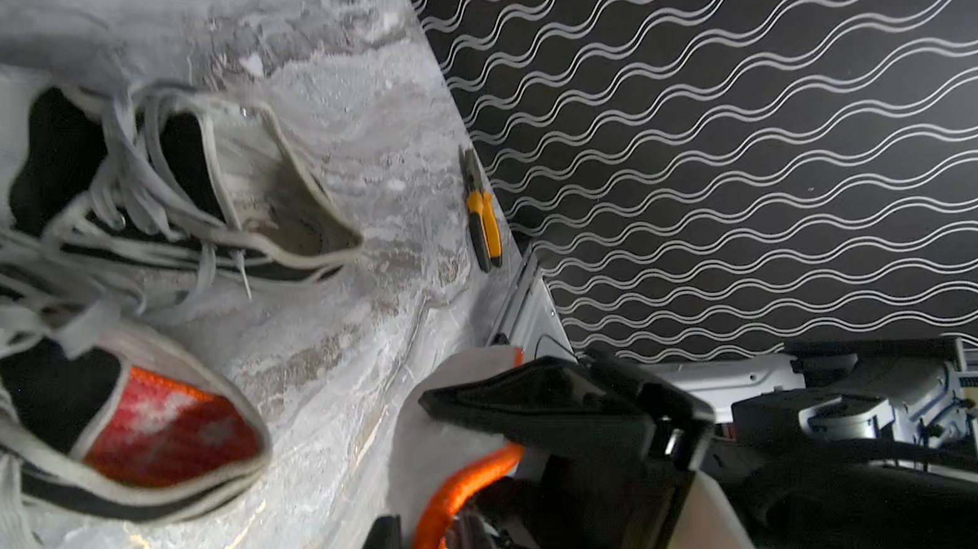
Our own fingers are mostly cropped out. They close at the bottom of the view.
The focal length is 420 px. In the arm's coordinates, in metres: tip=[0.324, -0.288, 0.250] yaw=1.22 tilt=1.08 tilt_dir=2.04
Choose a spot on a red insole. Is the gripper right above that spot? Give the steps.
Red insole: pixel (171, 435)
Where the gripper would land: (431, 539)
Offset right in the image ~ 0.023 m, after correcting for the viewing angle (in raw pixels, the point is left of the landing spot)
Offset up in the image ~ 0.013 m
Image right, in the arm's axes = (cos(yaw), sin(yaw)) = (cos(1.22), sin(1.22)) = (0.344, 0.939)
Image up, in the arm's axes = (-sin(yaw), cos(yaw)) = (-0.939, 0.344)
Move = offset right * image right + offset up * image up = 0.023 * (0.344, 0.939) + 0.013 * (-0.939, 0.344) = (-0.004, 0.026) m
Target = tip + move = (0.324, -0.288) + (-0.004, 0.026) = (0.320, -0.262) m
Length of the move = sqrt((-0.004)**2 + 0.026**2) = 0.026 m
Lined up (within 0.02 m)? 0.026 >= 0.02, so no
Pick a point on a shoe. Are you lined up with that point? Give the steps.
Shoe: pixel (202, 160)
Where the gripper would land: (431, 539)
Offset right in the image ~ -0.003 m
Offset up in the image ~ 0.139 m
Image right, in the arm's axes = (cos(yaw), sin(yaw)) = (cos(1.22), sin(1.22)) = (0.344, 0.939)
Image up, in the arm's axes = (-sin(yaw), cos(yaw)) = (-0.939, 0.344)
Move = offset right * image right + offset up * image up = -0.003 * (0.344, 0.939) + 0.139 * (-0.939, 0.344) = (-0.132, 0.045) m
Target = tip + move = (0.324, -0.288) + (-0.132, 0.045) = (0.192, -0.243) m
Length of the move = sqrt((-0.132)**2 + 0.045**2) = 0.139 m
Lined up (within 0.02 m)? 0.139 >= 0.02, so no
